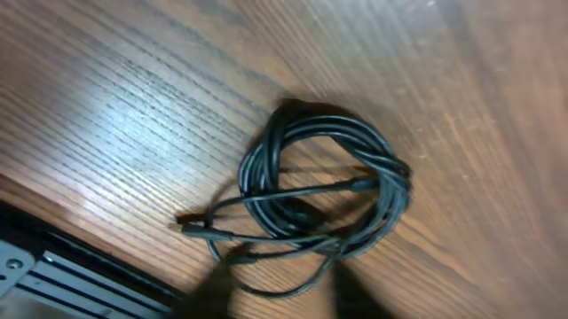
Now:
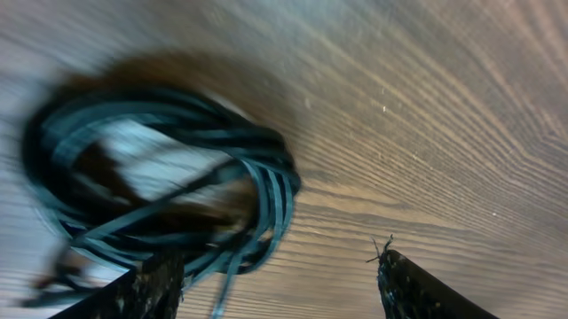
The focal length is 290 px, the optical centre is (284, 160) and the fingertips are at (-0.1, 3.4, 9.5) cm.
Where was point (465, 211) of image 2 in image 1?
[483, 270]
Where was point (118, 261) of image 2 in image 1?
[263, 220]
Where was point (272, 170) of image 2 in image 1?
[401, 190]
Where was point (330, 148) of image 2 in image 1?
[419, 191]
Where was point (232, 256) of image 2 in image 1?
[341, 240]
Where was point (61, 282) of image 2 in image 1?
[204, 221]
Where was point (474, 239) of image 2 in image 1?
[478, 296]
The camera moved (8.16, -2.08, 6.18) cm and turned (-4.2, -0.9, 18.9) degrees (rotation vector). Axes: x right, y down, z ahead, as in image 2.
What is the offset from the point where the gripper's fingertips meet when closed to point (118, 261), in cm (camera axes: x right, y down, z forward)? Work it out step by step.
In image 1: (263, 220)
Lens distortion: small
Without the rotation = (263, 220) rotated by (4.2, 0.9, -18.9) degrees = (285, 201)
Parallax in x = 285 − 118 = 167 px
Pixels from centre = 285 − 284 = 1 px
Depth = (focal length × move right − pixels from centre × move ahead) / parallax = (290 × 8.16 − 1 × 6.18) / 167 = (2366.4 − 6.18) / 167 = 2360.22 / 167 = 14.1 cm
Right of the camera ≈ -8.2 cm
Down from the camera ≈ 5.0 cm
Offset = (right, down, depth) − fingertips = (-8.2, 5.0, 14.1) − (-0.1, 3.4, 9.5) = (-8.1, 1.6, 4.6) cm
Between the fingers? no
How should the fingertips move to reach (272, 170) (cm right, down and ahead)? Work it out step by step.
In image 1: (401, 190)
Lens distortion: small
Without the rotation = (401, 190) rotated by (4.2, 0.9, -18.9) degrees = (406, 129)
Parallax in x = 406 − 272 = 134 px
Pixels from centre = 406 − 284 = 122 px
Depth = (focal length × move right − pixels from centre × move ahead) / parallax = (290 × 8.16 − 122 × 6.18) / 134 = (2366.4 − 753.96) / 134 = 1612.44 / 134 = 12.0 cm
Right of the camera = (x − centre x) × depth / focal length = (272 − 284) × 12.0 / 290 = -0.5 cm
Down from the camera = (y − centre y) × depth / focal length = (170 − 160) × 12.0 / 290 = 0.4 cm
Offset = (right, down, depth) − fingertips = (-0.5, 0.4, 12.0) − (-0.1, 3.4, 9.5) = (-0.4, -3.0, 2.5) cm
Between the fingers? no
